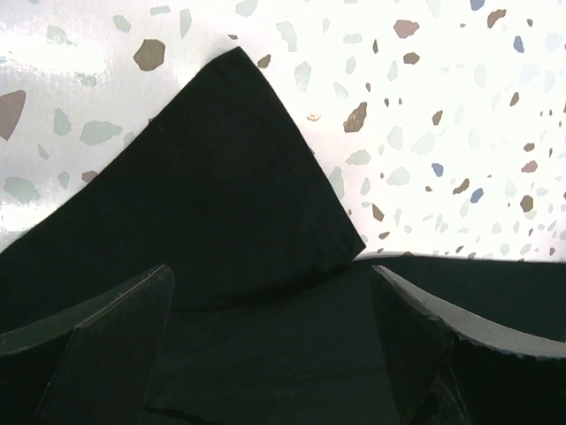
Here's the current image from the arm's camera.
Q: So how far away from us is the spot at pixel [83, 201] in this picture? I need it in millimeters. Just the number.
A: 203
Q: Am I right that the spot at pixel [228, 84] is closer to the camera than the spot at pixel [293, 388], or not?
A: Yes
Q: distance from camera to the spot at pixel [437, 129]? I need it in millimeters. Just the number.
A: 275
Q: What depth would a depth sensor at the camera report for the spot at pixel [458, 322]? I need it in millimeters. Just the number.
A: 85
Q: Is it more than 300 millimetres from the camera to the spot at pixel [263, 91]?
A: No
